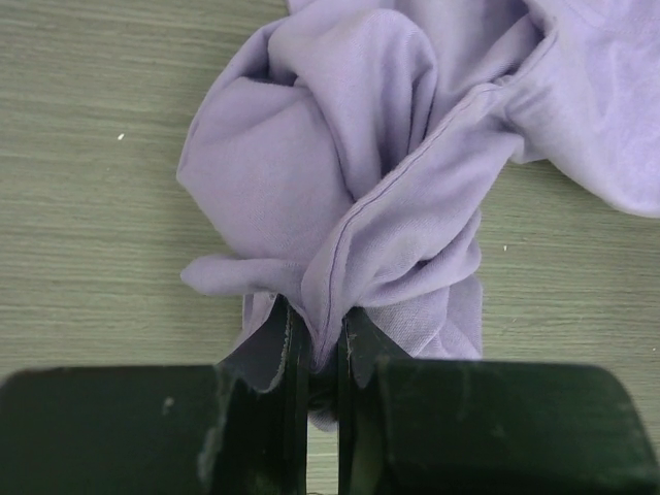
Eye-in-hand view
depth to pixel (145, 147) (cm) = 21.9
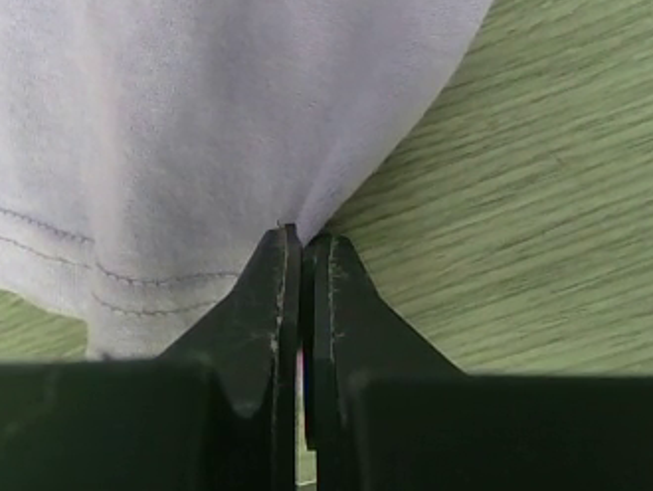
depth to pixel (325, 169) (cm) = 14.6
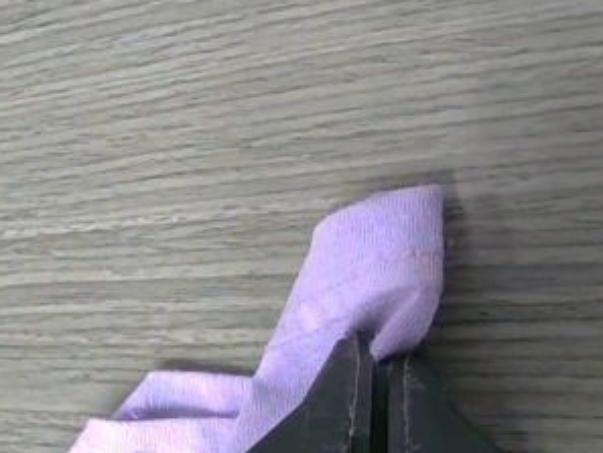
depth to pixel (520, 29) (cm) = 13.4
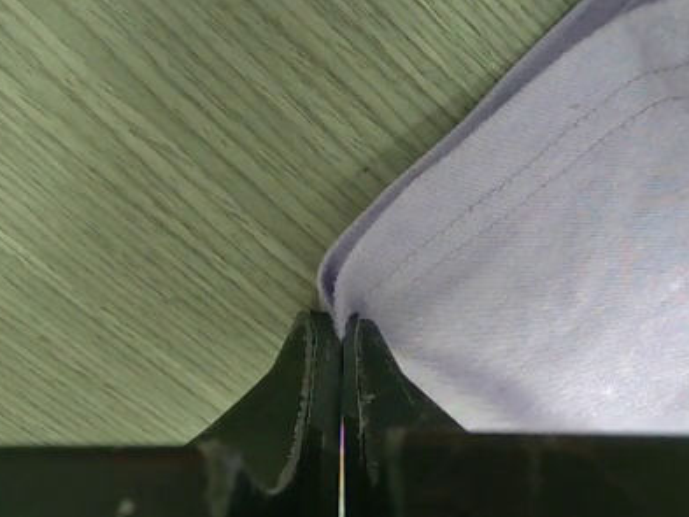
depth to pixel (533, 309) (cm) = 15.5
